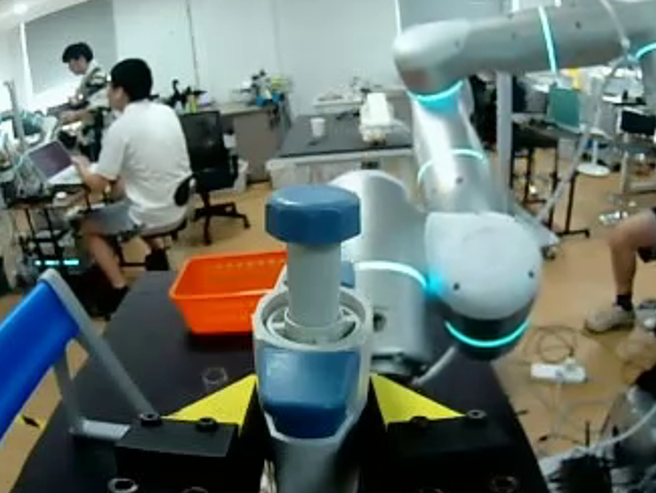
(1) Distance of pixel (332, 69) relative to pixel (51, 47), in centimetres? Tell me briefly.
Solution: The vector from pixel (51, 47) to pixel (332, 69) has a length of 400.2cm.
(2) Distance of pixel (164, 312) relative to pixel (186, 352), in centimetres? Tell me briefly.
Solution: The vector from pixel (186, 352) to pixel (164, 312) has a length of 15.4cm.
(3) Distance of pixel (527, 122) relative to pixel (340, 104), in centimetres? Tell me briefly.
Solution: The vector from pixel (340, 104) to pixel (527, 122) has a length of 165.1cm.
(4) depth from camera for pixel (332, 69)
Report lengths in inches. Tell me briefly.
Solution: Pixel (332, 69) sits 196.1in from the camera.
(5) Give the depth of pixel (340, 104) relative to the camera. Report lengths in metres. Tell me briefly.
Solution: The z-distance from the camera to pixel (340, 104) is 3.587m.
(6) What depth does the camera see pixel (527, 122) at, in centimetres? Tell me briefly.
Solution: The camera sees pixel (527, 122) at a depth of 258.8cm.
